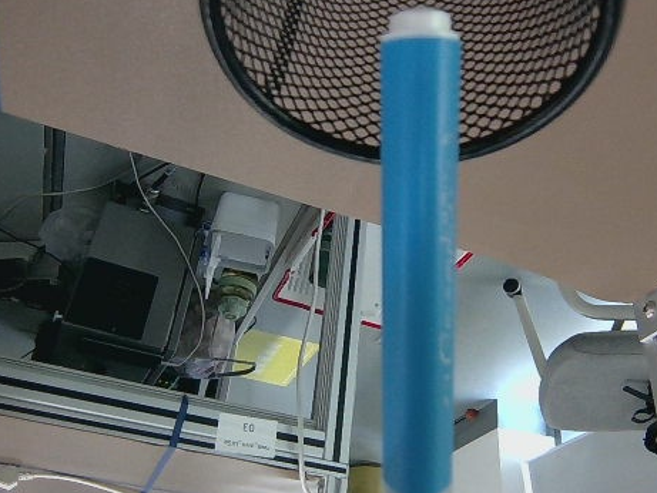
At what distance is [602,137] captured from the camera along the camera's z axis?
0.30 meters

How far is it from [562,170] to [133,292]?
1213 mm

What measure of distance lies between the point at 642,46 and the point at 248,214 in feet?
4.36

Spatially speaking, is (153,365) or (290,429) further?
(153,365)

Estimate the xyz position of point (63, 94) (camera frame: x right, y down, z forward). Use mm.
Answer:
(-123, -71, 309)

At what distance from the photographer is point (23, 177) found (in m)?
1.62

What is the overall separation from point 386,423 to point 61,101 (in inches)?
10.34

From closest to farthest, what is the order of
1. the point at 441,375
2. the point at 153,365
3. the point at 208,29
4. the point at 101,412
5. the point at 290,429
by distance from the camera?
the point at 441,375
the point at 208,29
the point at 101,412
the point at 290,429
the point at 153,365

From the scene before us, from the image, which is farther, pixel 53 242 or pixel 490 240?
pixel 53 242

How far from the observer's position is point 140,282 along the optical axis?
1.42 m

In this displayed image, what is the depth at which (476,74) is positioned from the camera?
0.19 metres

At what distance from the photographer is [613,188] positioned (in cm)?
32.5

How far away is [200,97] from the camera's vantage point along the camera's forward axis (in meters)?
0.30

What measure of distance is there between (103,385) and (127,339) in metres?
0.48

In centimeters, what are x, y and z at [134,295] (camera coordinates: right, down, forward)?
(-40.5, 10.3, 140.2)

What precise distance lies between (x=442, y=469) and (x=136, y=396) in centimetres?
83.8

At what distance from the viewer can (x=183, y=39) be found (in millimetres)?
276

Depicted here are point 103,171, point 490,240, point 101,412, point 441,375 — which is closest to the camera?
point 441,375

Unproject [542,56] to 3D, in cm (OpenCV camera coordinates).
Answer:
(5.7, -5.0, 17.1)

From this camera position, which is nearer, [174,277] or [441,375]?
[441,375]

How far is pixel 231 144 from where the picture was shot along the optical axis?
1.069 feet

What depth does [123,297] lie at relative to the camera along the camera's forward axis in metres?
1.39

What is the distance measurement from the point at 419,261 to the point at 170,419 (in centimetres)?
84.8
